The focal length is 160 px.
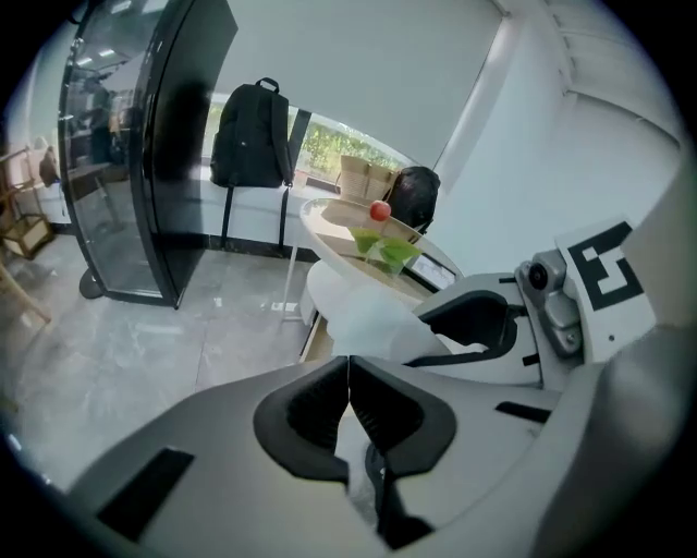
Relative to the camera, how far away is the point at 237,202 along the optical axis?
677mm

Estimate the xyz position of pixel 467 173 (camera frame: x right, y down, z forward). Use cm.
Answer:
(79.8, -70.2, 87.9)

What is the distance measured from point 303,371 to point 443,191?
132.8 centimetres

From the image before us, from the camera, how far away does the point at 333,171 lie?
1033 millimetres

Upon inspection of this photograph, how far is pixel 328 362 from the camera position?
0.310ft

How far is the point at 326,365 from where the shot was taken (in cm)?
9.0

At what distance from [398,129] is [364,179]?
1.480ft

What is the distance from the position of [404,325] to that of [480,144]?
139.2cm

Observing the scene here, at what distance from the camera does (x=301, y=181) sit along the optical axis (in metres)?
0.797

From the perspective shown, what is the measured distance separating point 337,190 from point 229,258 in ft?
2.654

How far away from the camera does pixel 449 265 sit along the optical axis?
609 millimetres

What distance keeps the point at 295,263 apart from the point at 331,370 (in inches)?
38.93

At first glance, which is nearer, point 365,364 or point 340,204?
point 365,364

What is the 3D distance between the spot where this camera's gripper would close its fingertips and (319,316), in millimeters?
464

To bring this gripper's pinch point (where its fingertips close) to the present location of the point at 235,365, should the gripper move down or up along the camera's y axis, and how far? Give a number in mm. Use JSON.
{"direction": "down", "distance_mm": 252}

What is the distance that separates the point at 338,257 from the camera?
31.0cm

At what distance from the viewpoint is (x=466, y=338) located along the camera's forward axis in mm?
149

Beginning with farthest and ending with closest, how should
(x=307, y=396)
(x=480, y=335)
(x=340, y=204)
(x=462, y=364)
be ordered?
(x=340, y=204) > (x=480, y=335) > (x=462, y=364) > (x=307, y=396)

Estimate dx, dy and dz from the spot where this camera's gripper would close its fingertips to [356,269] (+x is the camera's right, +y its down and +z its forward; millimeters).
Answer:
(3, -66, 190)

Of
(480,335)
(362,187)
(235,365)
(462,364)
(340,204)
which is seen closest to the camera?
(462,364)

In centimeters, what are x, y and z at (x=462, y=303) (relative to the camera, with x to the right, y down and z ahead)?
(9.7, 2.4, 12.7)

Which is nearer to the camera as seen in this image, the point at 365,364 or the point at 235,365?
the point at 365,364

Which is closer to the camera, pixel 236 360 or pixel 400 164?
pixel 236 360

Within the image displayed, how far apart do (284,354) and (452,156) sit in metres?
1.571

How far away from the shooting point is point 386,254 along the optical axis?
360 mm

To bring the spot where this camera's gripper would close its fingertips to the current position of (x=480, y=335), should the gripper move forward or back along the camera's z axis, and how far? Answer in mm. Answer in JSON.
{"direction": "forward", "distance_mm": 27}

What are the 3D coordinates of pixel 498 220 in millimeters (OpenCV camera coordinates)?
(1326, -503, 1150)
